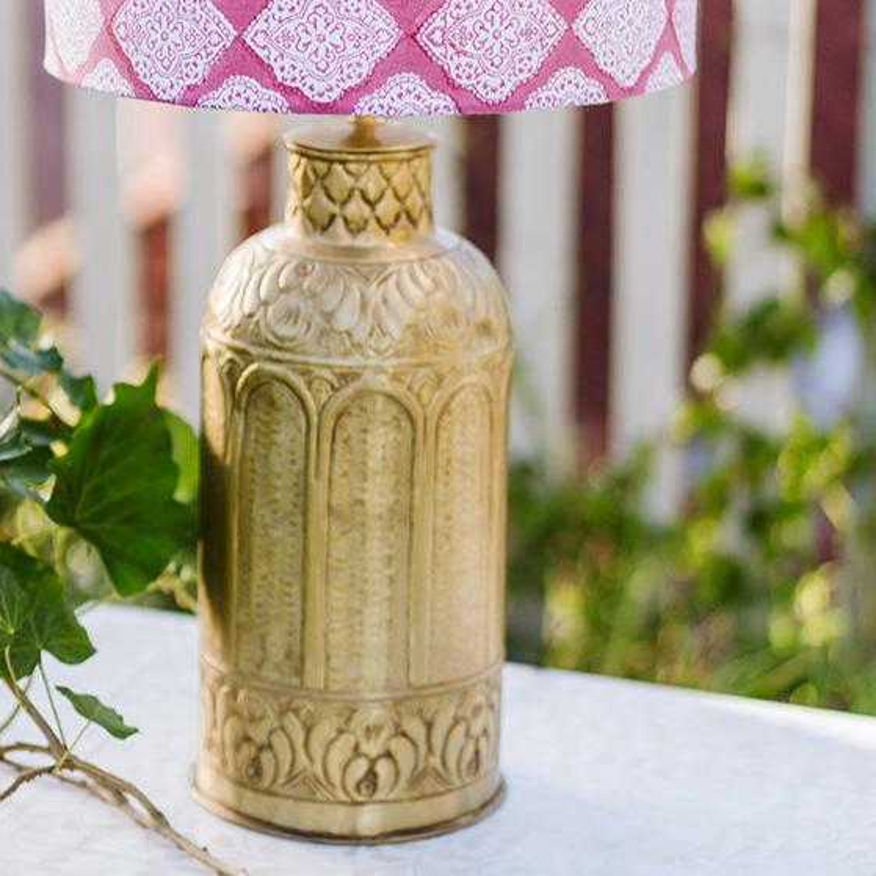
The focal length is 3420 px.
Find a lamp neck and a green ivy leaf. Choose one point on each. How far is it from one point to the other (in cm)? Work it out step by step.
Lamp neck: at (359, 182), depth: about 161.7 cm
Green ivy leaf: at (124, 488), depth: about 167.0 cm
Difference in the image plane: about 18.7 cm
Depth difference = 167.0 - 161.7 = 5.3 cm
Total distance = sqrt(difference in the image plane^2 + depth difference^2) = sqrt(18.7^2 + 5.3^2) = 19.4 cm
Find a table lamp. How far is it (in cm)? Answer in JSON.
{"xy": [370, 19], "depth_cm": 147.7}
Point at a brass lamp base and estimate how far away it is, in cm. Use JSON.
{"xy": [351, 508], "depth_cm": 160.8}
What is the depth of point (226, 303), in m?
1.634
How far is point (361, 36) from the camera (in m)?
1.478
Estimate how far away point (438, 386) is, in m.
1.601
